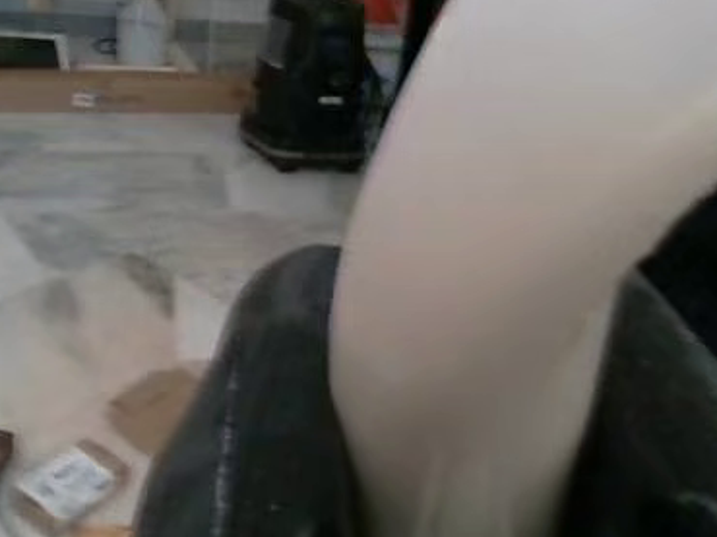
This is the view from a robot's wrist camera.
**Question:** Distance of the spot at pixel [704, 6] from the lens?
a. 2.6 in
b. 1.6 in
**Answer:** a

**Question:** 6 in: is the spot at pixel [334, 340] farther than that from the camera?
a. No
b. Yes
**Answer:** a

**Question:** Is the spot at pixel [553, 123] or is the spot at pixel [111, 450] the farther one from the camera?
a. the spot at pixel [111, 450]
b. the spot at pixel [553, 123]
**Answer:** a

